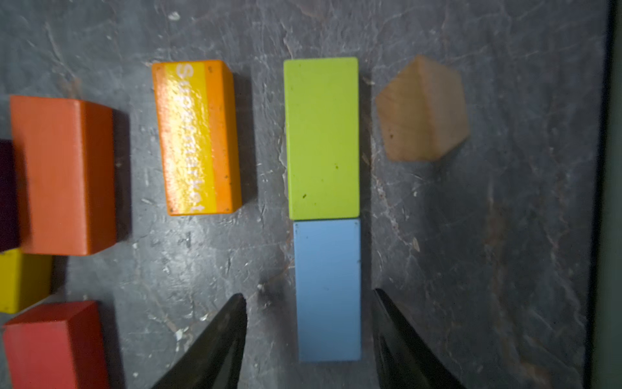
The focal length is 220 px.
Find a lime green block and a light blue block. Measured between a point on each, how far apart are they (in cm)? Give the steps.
Lime green block: pixel (320, 81), depth ≈ 8.5 cm
Light blue block: pixel (327, 241), depth ≈ 9.1 cm
Difference across the image ≈ 5.9 cm
Depth difference = 9.1 − 8.5 = 0.6 cm
Straight-line distance = √(difference across the image² + depth difference²) = √(5.9² + 0.6²) = 5.9 cm
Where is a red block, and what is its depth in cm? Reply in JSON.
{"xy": [52, 338], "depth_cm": 9.4}
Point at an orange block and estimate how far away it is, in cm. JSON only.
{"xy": [63, 147], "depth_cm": 8.7}
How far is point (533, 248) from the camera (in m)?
0.108
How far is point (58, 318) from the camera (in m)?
0.095
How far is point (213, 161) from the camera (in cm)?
8.9
